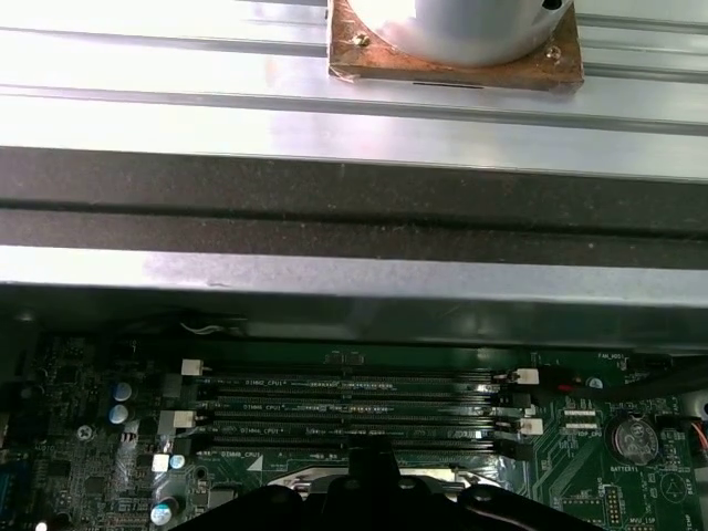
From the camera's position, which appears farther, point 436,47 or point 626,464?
point 436,47

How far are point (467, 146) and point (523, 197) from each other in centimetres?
21.4

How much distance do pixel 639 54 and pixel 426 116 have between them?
0.156 metres

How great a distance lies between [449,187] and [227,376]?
0.527ft

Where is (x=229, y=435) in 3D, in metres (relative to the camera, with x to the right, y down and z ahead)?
(-0.054, 0.071, 0.188)

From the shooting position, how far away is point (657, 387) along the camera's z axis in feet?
0.645

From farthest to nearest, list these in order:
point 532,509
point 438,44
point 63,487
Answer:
point 438,44 → point 63,487 → point 532,509

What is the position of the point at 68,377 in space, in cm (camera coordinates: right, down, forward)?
(-12.6, 4.7, 19.1)

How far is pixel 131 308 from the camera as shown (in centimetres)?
14.6

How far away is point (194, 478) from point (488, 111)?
253mm

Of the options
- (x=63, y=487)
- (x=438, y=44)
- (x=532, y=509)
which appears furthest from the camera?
(x=438, y=44)

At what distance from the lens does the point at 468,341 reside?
198 millimetres

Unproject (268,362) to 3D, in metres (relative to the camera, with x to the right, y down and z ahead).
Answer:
(-0.039, 0.041, 0.197)

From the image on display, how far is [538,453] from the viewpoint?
19.6cm

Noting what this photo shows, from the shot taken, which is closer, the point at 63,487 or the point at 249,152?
the point at 63,487

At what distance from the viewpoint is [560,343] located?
0.640ft

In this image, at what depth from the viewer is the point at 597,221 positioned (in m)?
0.061

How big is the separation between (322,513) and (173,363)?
126 mm

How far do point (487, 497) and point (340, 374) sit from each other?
0.336ft

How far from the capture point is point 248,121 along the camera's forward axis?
25.5 cm

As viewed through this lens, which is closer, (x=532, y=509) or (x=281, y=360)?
(x=532, y=509)

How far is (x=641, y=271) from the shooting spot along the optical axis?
0.201ft

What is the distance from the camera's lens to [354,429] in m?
0.191
